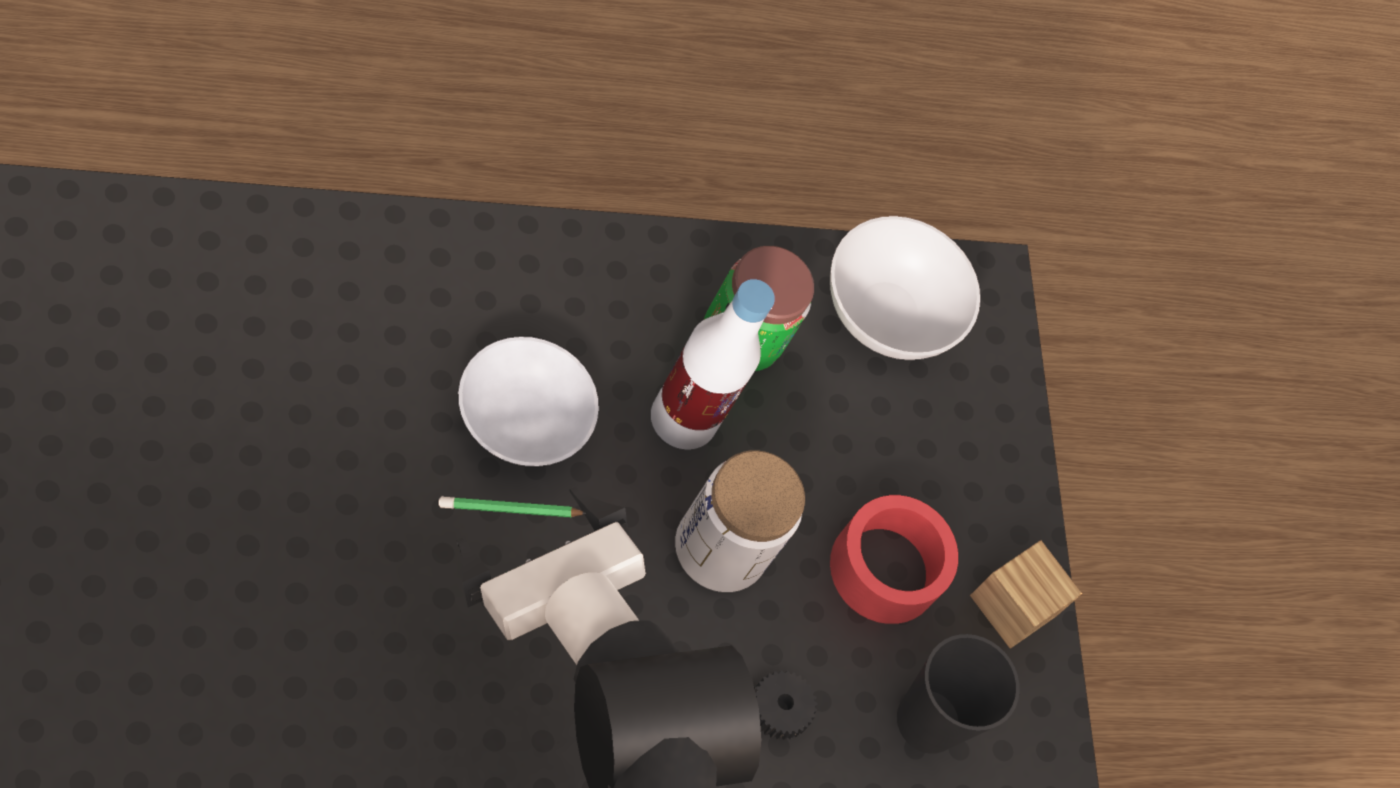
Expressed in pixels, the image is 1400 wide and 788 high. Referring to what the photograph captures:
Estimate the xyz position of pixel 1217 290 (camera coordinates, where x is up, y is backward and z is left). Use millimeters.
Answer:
(135, -3028, -674)

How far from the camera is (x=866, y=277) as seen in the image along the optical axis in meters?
2.133

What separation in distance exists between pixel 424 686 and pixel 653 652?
11.02 inches

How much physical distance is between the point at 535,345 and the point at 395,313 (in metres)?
0.125

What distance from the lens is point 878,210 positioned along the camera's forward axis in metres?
2.946

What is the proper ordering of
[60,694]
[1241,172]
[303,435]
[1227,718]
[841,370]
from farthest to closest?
[1241,172], [1227,718], [841,370], [303,435], [60,694]

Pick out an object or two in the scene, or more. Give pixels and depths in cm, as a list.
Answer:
- cube (1025, 594): 197.4 cm
- pencil (509, 507): 182.4 cm

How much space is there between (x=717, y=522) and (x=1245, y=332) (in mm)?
1344

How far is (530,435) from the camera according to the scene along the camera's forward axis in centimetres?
198.0

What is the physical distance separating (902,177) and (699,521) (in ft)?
3.848

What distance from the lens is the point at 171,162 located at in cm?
272.1

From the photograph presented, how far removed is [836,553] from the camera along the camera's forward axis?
1990 millimetres

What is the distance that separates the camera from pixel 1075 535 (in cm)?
281.6

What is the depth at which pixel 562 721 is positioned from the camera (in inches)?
74.10

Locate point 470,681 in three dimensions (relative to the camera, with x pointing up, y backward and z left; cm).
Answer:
(-23.2, -187.7, 18.5)

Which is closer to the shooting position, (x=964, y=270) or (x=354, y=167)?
(x=964, y=270)

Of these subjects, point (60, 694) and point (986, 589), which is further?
point (986, 589)

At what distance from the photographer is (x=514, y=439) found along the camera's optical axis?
77.72 inches
